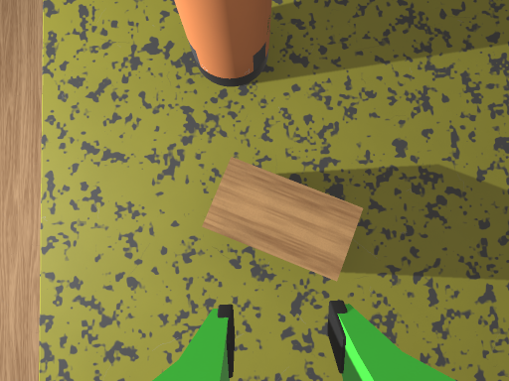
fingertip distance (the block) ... 7.7 cm
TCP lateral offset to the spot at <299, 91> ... right 3.0 cm
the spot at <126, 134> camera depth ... 28.2 cm
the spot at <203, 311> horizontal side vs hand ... left
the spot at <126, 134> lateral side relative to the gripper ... left
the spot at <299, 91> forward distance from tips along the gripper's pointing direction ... 18.3 cm
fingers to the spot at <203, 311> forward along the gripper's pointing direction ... 10.3 cm
